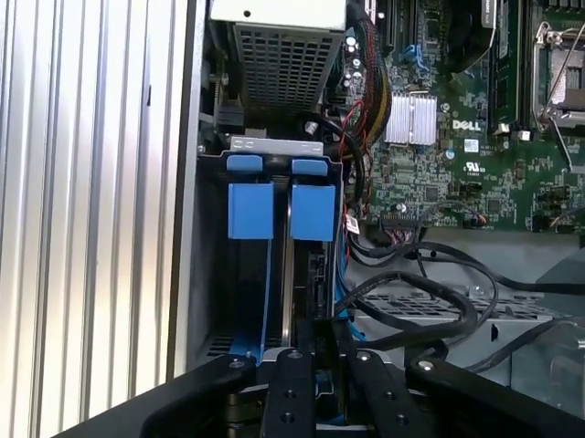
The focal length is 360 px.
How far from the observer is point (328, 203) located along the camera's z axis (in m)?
0.172

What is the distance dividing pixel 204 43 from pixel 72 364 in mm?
285

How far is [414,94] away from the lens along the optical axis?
1.021 ft

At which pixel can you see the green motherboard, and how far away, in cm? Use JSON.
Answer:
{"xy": [440, 173], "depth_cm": 31.7}

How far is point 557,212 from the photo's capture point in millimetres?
326

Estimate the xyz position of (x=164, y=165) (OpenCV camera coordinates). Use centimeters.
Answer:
(-11.2, -5.1, 31.9)

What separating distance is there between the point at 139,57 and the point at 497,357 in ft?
1.196

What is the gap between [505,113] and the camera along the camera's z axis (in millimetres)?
303

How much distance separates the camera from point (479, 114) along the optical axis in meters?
0.320

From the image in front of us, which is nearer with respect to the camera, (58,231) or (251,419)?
(251,419)

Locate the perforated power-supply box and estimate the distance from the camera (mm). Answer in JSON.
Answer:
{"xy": [280, 64], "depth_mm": 199}

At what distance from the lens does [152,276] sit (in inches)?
12.31

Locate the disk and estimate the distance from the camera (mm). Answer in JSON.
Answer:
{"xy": [313, 211], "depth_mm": 171}

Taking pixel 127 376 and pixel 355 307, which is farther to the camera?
pixel 127 376

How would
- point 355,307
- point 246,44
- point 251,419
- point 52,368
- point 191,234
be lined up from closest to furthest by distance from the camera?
point 251,419
point 191,234
point 246,44
point 355,307
point 52,368

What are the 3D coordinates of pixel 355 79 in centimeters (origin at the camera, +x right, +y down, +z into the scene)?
(5.4, -12.4, 31.0)

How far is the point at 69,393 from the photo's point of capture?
0.301 m

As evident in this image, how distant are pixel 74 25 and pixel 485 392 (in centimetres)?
39.4

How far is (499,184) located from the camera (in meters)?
0.323

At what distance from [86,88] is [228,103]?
197 millimetres
